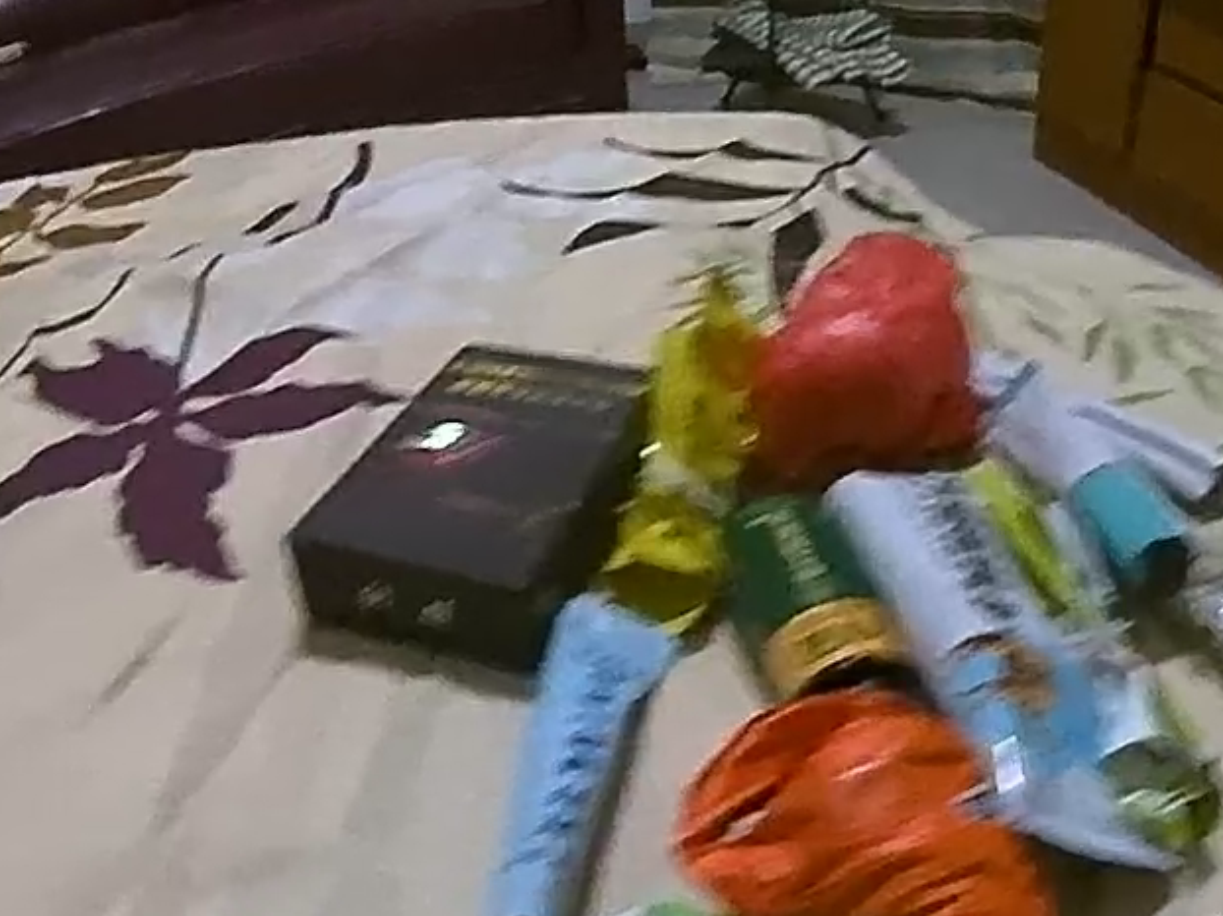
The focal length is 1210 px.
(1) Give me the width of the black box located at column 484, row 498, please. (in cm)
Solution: roughly 5.9 cm
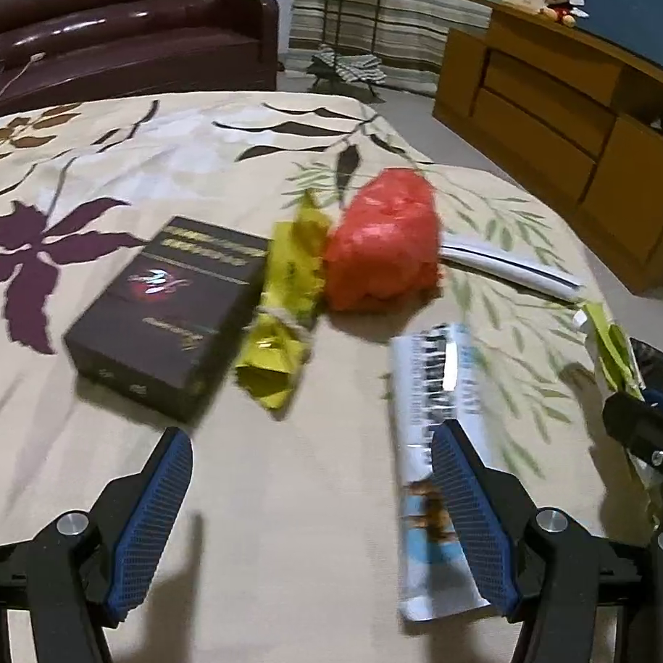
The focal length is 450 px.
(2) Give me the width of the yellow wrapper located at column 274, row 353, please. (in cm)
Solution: roughly 2.4 cm
